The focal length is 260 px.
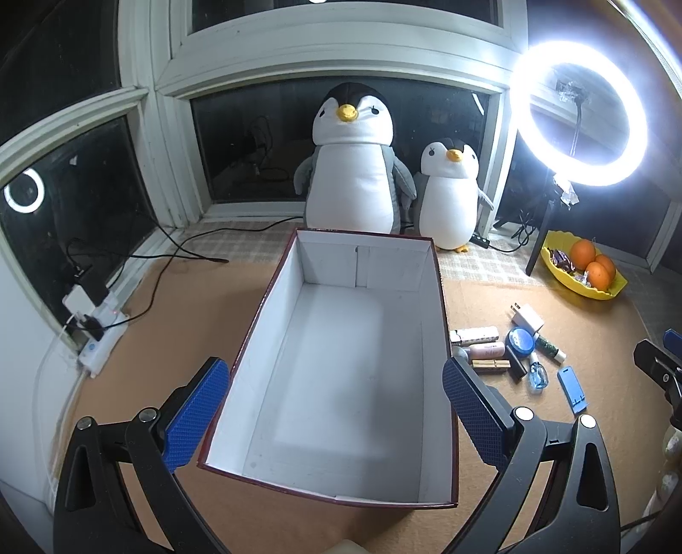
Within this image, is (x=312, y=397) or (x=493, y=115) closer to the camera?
(x=312, y=397)

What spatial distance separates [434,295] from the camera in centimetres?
28.2

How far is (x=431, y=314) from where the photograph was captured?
29.2cm

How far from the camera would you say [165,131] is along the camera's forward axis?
413 mm

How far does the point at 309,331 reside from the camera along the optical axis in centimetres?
34.7

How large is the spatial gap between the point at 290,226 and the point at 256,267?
0.475 feet

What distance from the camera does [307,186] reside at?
0.455 metres

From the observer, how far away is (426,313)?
1.057 ft

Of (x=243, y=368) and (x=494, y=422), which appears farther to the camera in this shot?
(x=243, y=368)

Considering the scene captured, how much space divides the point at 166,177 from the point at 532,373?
0.785m

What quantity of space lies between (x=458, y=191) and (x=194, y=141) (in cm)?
57.0

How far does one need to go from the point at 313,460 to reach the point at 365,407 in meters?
0.083

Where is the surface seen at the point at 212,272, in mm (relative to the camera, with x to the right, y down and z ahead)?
(-227, -20, 441)

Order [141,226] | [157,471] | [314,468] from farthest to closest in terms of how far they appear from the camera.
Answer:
[141,226]
[314,468]
[157,471]

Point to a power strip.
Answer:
(104, 346)

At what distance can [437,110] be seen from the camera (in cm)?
39.5

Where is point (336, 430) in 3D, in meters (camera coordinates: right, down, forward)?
(0.001, 0.158, 0.249)

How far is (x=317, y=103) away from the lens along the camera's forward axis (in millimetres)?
422
